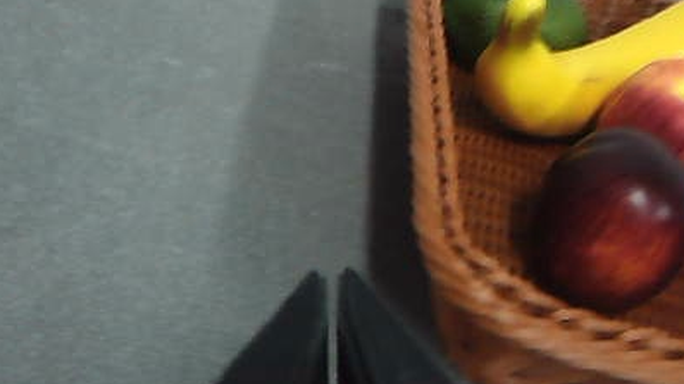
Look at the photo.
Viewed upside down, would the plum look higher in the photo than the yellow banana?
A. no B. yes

B.

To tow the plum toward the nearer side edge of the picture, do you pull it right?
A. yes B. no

A.

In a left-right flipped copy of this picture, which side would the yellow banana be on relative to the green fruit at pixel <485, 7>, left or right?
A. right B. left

B.

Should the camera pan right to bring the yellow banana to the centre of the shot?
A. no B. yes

B.

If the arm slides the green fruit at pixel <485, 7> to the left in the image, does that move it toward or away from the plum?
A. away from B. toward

A.

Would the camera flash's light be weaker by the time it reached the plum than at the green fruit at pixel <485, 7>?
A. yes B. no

B.

